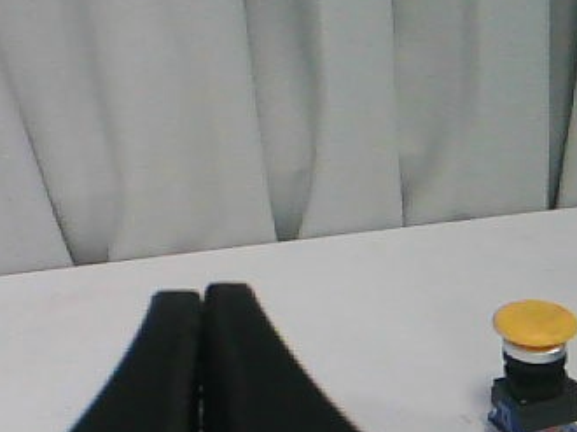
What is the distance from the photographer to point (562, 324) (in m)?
0.425

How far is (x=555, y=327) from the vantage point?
423mm

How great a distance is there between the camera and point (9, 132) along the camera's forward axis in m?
0.623

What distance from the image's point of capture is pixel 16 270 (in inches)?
26.52

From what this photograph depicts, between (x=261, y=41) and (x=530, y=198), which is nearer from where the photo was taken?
(x=261, y=41)

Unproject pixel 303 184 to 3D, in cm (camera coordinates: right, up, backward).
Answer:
(1.2, 2.5, -68.7)

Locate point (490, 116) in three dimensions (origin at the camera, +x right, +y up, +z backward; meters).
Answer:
(0.153, 0.076, -0.665)

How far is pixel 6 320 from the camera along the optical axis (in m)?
0.619

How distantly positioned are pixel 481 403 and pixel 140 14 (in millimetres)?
343

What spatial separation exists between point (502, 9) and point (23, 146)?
1.202 ft

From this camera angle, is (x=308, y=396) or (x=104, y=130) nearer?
(x=308, y=396)

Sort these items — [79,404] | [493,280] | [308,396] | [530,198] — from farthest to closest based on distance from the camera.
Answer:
[530,198], [493,280], [79,404], [308,396]

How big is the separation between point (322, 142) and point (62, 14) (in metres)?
0.216

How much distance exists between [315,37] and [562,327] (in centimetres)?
28.8

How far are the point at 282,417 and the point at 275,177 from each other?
59.9 cm

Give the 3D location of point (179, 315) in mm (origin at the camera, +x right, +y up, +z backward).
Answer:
(-15, -13, -114)

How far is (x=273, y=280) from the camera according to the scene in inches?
25.50

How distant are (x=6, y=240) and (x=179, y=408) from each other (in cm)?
60.7

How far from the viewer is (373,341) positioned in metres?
0.562

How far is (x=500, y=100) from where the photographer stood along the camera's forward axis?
660 mm

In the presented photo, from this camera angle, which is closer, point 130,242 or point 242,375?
point 242,375

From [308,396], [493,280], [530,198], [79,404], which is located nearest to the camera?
[308,396]

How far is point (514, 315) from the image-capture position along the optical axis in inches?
17.15
